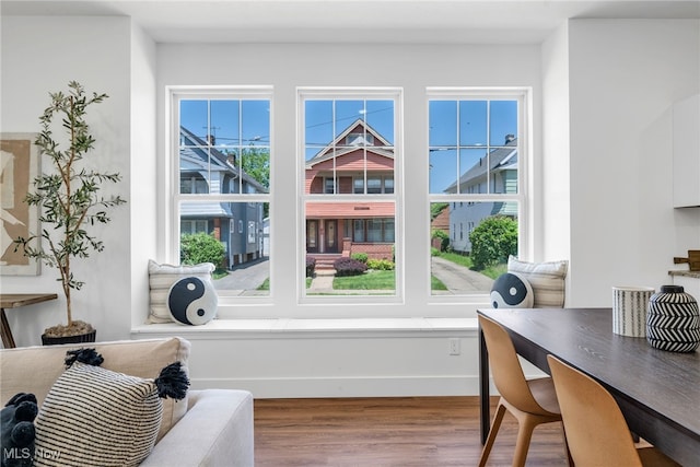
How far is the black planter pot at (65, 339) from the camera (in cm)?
266.6
